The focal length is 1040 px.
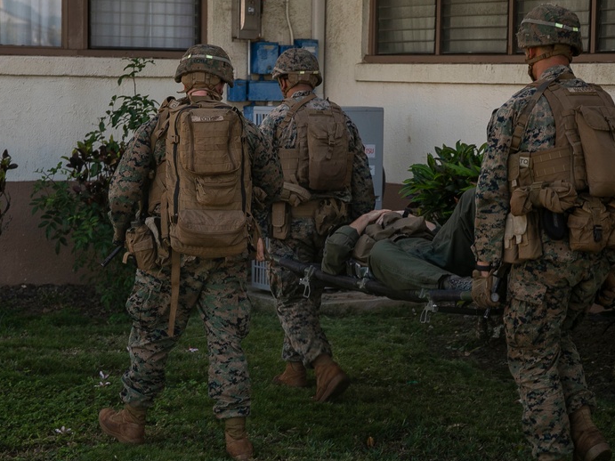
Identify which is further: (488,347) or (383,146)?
(383,146)

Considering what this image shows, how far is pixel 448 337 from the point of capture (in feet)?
25.3

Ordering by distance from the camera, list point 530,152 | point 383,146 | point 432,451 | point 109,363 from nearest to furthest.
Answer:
point 530,152 → point 432,451 → point 109,363 → point 383,146

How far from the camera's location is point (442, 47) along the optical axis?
28.8 ft

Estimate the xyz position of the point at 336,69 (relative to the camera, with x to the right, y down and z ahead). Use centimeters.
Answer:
(27, -147, 951)

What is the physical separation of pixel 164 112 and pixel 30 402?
204 cm

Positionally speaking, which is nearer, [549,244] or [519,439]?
[549,244]

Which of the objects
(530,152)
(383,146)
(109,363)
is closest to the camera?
(530,152)

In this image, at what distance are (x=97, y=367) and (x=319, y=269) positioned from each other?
1782 millimetres

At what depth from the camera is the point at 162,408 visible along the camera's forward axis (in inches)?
232

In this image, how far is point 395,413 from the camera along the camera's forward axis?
5.88m

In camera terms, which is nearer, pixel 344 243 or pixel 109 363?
pixel 344 243

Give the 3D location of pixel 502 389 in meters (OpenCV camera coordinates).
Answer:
(1.21, 0.99, 6.41)

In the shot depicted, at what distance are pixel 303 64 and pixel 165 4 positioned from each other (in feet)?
11.9

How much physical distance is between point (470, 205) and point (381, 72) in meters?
3.87

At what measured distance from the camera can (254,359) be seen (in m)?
6.97

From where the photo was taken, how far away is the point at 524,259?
4.54 m

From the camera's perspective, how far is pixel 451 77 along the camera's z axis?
8.44 metres

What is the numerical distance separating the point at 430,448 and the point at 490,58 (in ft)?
12.9

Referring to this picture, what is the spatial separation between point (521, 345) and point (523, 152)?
2.85 feet

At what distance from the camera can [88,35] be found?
9.15 m

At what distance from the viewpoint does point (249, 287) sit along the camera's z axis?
8892 mm

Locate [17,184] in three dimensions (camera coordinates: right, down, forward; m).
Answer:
(-2.42, -0.38, 8.80)
